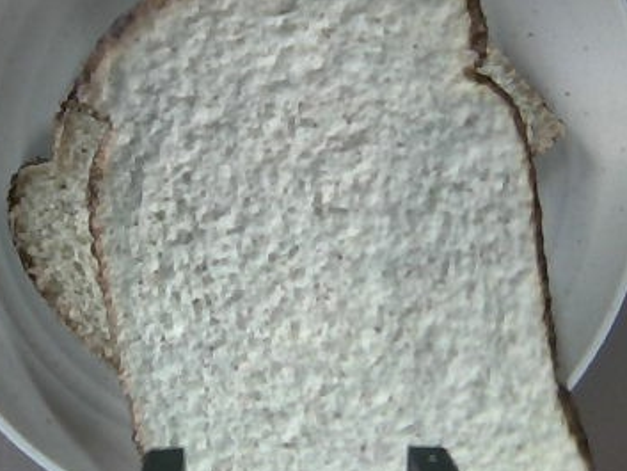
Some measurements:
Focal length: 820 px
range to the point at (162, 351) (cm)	19
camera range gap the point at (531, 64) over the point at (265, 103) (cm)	5
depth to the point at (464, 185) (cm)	20
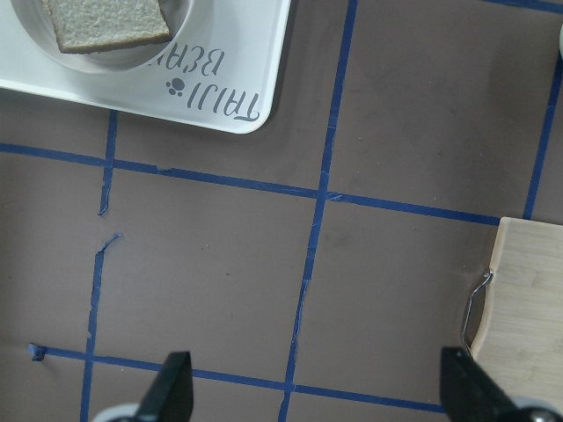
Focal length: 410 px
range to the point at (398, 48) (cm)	45
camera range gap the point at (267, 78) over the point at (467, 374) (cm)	32
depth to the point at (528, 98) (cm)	45
